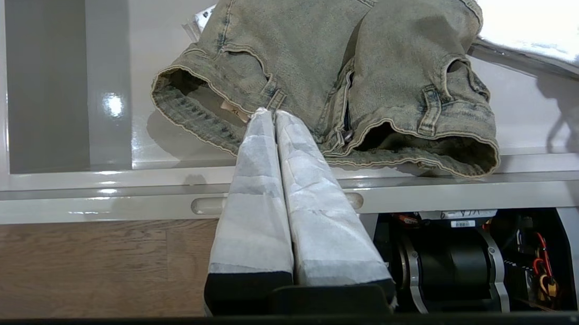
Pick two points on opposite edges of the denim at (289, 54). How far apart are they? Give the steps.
Actual size ≈ 28.0 cm
Endpoints: (190, 45), (473, 72)
Size in pixels = √((473 − 190)² + (72 − 45)²) = 284 px
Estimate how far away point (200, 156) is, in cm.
45.6
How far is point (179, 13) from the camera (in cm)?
46.2
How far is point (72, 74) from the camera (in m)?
0.44
